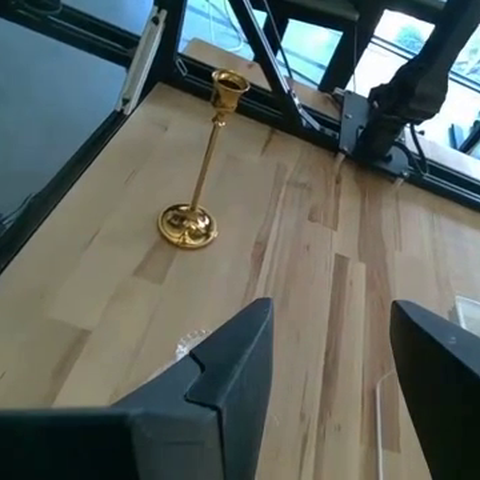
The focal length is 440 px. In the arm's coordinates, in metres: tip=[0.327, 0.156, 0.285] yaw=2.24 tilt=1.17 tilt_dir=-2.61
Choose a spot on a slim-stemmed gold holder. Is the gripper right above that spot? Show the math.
Slim-stemmed gold holder: at (186, 222)
Where the gripper would land: below the image
Gap right in the image ~ -0.057 m
Gap up in the image ~ 0.297 m
Image right, in the arm's axes = (cos(yaw), sin(yaw)) = (cos(2.24), sin(2.24)) = (-0.620, 0.784)
Image up, in the arm's axes = (-sin(yaw), cos(yaw)) = (-0.784, -0.620)
Move = gap right * image right + gap up * image up = -0.057 * (-0.620, 0.784) + 0.297 * (-0.784, -0.620) = (-0.198, -0.229) m
Target = tip + move = (0.327, 0.156) + (-0.198, -0.229) = (0.129, -0.073) m
Distance to move = sqrt((-0.198)**2 + (-0.229)**2) = 0.303 m
Lined up (within 0.02 m)? 0.303 >= 0.02, so no
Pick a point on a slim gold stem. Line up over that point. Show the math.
Slim gold stem: at (218, 120)
Where the gripper would land: below the image
Gap right in the image ~ -0.046 m
Gap up in the image ~ 0.288 m
Image right, in the arm's axes = (cos(yaw), sin(yaw)) = (cos(2.24), sin(2.24)) = (-0.620, 0.784)
Image up, in the arm's axes = (-sin(yaw), cos(yaw)) = (-0.784, -0.620)
Move = gap right * image right + gap up * image up = -0.046 * (-0.620, 0.784) + 0.288 * (-0.784, -0.620) = (-0.197, -0.215) m
Target = tip + move = (0.327, 0.156) + (-0.197, -0.215) = (0.130, -0.059) m
Distance to move = sqrt((-0.197)**2 + (-0.215)**2) = 0.292 m
Lined up before the move (within 0.02 m)? 0.292 >= 0.02, so no
